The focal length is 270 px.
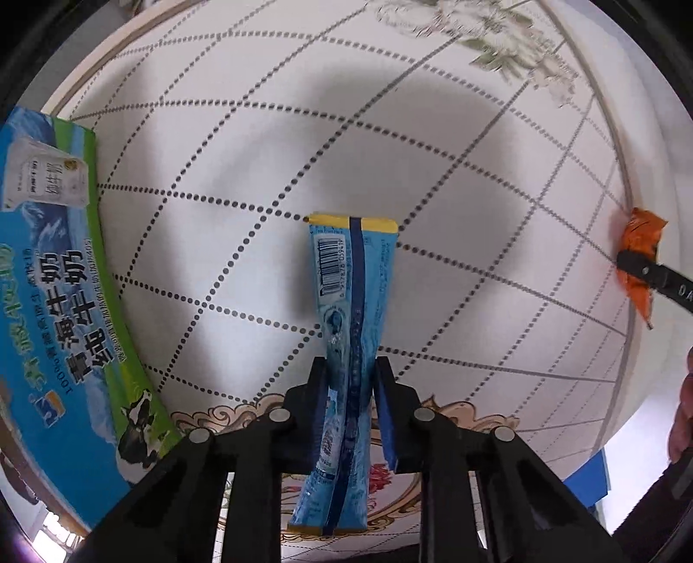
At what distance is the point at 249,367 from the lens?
12.2cm

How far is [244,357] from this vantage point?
0.12 m

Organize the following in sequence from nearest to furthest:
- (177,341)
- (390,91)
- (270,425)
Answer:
(270,425) → (390,91) → (177,341)

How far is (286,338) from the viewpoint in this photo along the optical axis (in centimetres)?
11.9

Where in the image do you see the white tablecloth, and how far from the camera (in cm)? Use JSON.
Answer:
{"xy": [260, 172], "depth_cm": 9.9}

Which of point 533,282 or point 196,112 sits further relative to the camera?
point 533,282

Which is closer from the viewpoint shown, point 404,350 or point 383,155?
point 383,155

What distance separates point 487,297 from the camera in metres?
0.12

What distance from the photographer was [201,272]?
10.7 centimetres

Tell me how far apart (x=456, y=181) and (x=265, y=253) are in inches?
3.57

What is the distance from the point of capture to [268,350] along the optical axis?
4.72 inches

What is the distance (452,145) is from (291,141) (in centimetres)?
7.2

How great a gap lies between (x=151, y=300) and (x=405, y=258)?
12.6cm

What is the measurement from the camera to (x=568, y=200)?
0.11 metres

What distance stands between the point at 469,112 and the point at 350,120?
0.196 ft

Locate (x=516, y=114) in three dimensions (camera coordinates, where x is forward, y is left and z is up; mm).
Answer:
(97, -92, 98)

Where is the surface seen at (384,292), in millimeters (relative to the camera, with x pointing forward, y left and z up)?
(103, -14, 1)

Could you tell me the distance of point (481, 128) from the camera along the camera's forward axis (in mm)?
99
